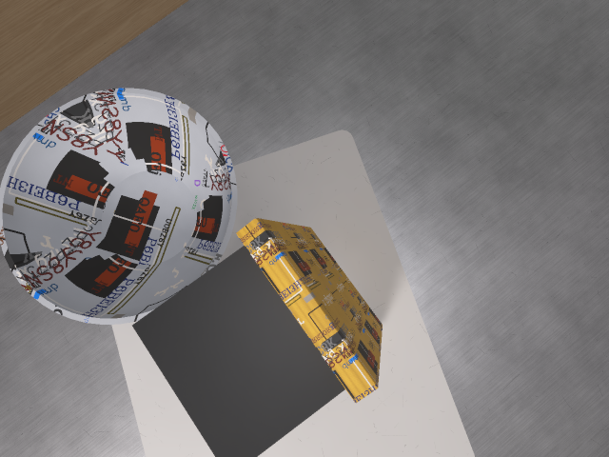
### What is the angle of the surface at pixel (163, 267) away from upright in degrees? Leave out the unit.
44

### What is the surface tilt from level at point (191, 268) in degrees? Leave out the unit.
54

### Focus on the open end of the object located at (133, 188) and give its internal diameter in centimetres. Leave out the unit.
20.1

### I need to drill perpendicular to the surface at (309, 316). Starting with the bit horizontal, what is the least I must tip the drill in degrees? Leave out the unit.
77

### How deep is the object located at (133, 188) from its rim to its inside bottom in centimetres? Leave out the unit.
7.4

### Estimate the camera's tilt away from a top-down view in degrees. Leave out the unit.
9

